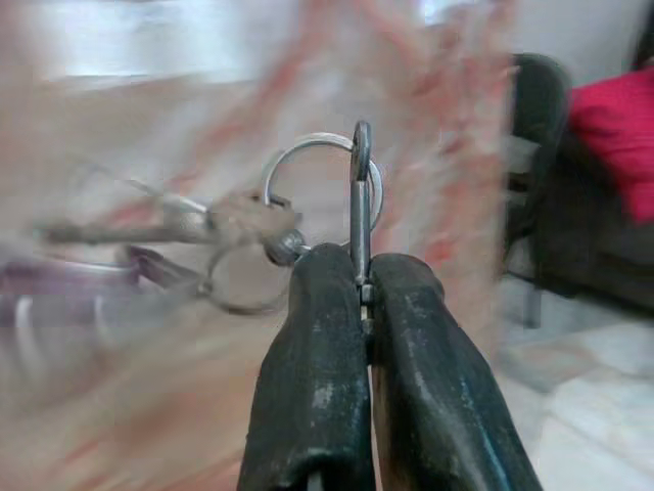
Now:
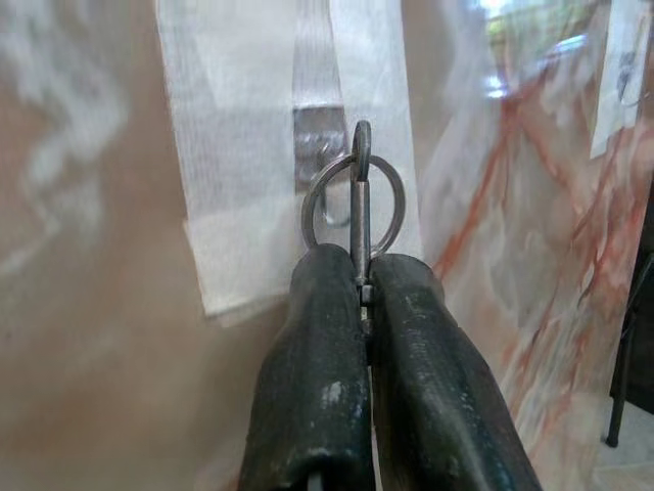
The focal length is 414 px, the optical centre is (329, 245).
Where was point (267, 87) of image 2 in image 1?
out of view
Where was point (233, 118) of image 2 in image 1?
out of view
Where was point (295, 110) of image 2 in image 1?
out of view
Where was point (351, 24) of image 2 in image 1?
out of view
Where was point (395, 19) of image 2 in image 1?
out of view
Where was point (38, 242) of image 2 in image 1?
out of view
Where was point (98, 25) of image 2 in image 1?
out of view
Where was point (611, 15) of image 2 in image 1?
out of view
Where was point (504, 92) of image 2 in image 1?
out of view
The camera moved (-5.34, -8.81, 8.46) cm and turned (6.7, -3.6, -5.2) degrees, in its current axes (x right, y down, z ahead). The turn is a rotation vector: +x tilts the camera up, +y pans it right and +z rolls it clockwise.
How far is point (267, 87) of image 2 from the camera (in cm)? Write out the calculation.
In image 1: out of view, so can't triangulate
Depth ≈ 11.0 cm
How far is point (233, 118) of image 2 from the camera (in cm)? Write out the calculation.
In image 1: out of view, so can't triangulate
Depth ≈ 10.5 cm
